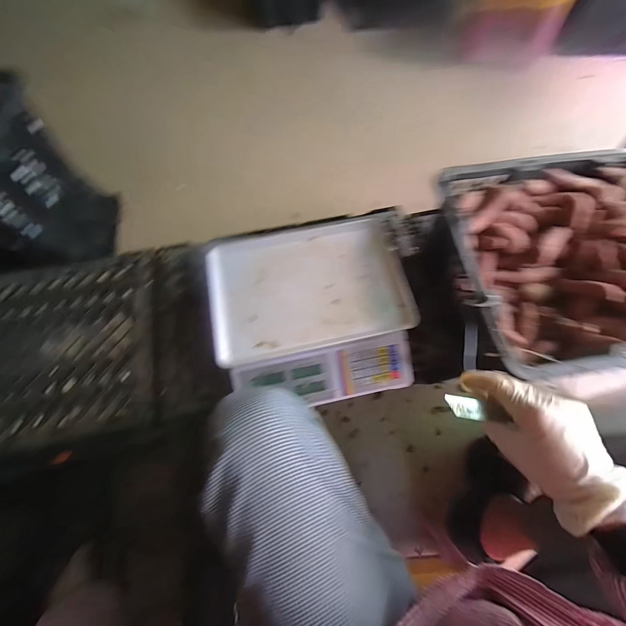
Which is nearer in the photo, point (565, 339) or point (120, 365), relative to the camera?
point (565, 339)

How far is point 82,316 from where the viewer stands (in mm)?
565

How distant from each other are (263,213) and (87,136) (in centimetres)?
45.0

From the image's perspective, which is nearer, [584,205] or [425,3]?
[584,205]

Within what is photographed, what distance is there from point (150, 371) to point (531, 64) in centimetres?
174.9

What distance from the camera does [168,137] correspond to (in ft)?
2.999

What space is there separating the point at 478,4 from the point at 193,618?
2.013 metres

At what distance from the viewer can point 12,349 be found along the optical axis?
513mm

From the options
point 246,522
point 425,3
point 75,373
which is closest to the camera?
point 246,522

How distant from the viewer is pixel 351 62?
136.2 cm

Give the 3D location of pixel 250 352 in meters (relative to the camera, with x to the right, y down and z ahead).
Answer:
(-0.102, 0.064, 0.459)

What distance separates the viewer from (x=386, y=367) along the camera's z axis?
515 millimetres

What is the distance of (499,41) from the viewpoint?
113.6cm

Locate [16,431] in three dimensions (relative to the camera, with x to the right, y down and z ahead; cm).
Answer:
(-50.6, 20.1, 48.0)

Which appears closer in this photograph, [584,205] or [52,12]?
[584,205]

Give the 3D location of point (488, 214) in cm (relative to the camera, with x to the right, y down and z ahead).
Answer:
(29.3, -16.4, 47.1)

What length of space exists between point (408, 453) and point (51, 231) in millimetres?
963

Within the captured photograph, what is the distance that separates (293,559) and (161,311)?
48.7 centimetres

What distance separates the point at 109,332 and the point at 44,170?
1.171ft

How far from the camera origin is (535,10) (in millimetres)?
1020

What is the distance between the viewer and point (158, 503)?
0.611 metres

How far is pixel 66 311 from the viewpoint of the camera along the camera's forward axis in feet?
1.880

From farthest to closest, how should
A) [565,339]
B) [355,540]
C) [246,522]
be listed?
[565,339] > [355,540] > [246,522]
